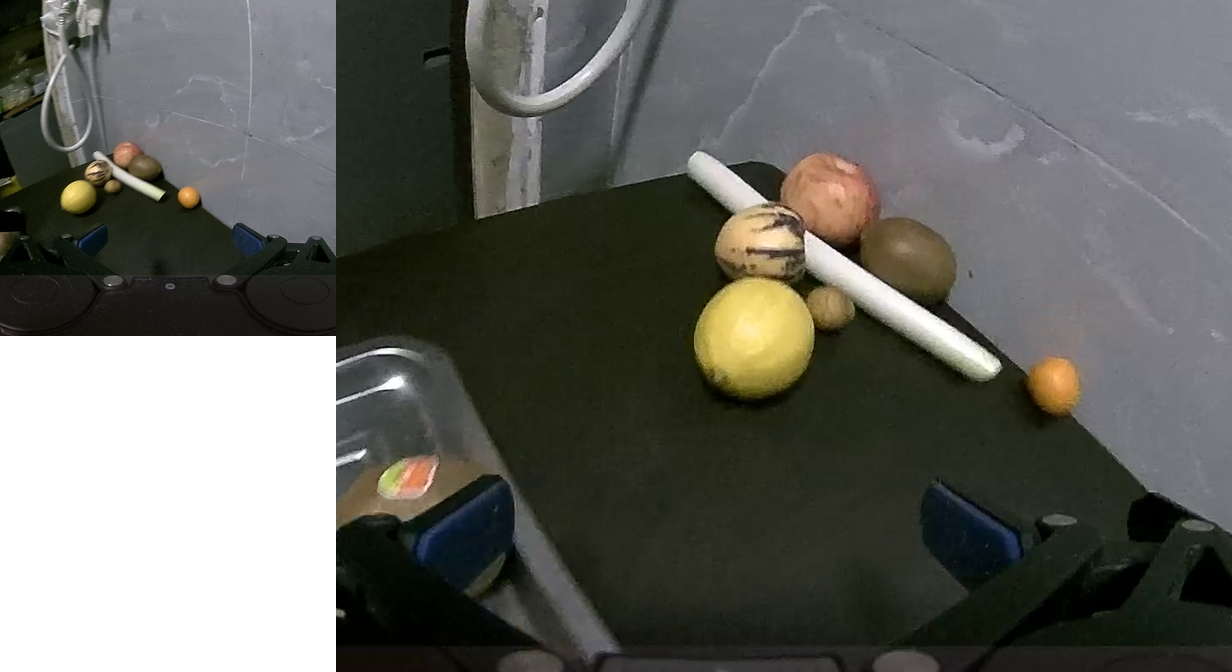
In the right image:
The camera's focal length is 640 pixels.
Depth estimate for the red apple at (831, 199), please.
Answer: 401 mm.
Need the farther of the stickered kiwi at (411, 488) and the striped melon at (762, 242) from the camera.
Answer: The striped melon.
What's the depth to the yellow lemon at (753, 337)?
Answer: 286 mm.
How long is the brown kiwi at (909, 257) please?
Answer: 66 mm.
